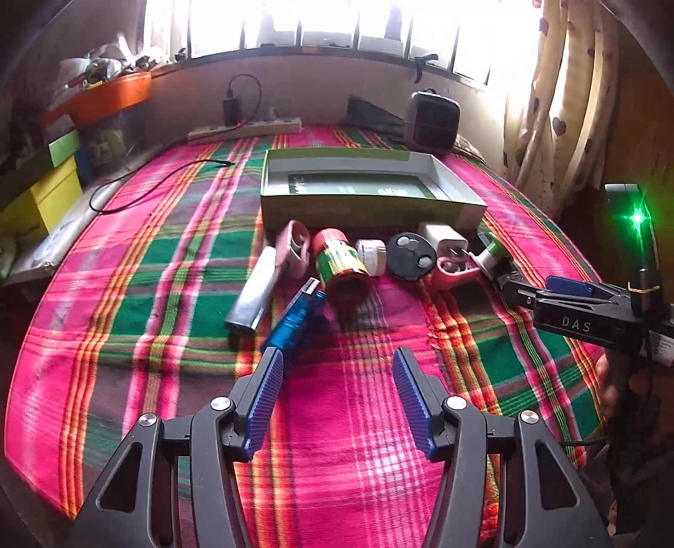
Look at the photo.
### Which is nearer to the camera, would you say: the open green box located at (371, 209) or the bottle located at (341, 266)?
Closer: the bottle

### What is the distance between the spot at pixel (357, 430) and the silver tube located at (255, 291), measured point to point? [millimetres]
Roughly 110 mm in a straight line.

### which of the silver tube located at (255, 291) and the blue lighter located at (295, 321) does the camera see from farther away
That would be the silver tube.

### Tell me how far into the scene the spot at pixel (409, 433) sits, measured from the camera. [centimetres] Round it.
Maybe 12 cm.

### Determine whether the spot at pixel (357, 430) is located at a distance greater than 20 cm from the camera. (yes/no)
No

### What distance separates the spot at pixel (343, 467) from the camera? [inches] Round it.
It's about 4 in away.

